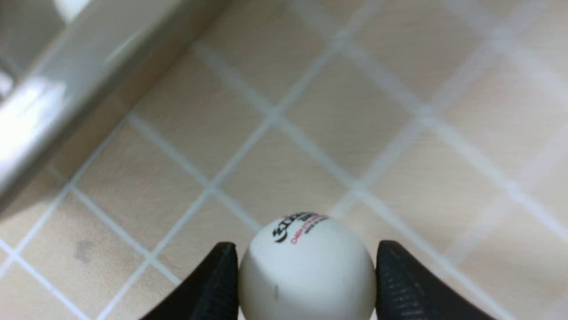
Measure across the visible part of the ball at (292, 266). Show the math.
Real span ≈ 3.5 cm
Opposite edges: (240, 266), (373, 266)
Span in pixels = 373 - 240 = 133 px
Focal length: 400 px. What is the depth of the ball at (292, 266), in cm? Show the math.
Distance from the camera = focal length * real span / span in pixels = 400 * 3.5 / 133 = 10.5 cm
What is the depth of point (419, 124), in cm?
16.1
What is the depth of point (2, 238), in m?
0.174
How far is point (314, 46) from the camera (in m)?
0.161
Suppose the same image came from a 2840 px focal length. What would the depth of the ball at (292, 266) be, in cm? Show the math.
Distance from the camera = focal length * real span / span in pixels = 2840 * 3.5 / 133 = 74.7 cm
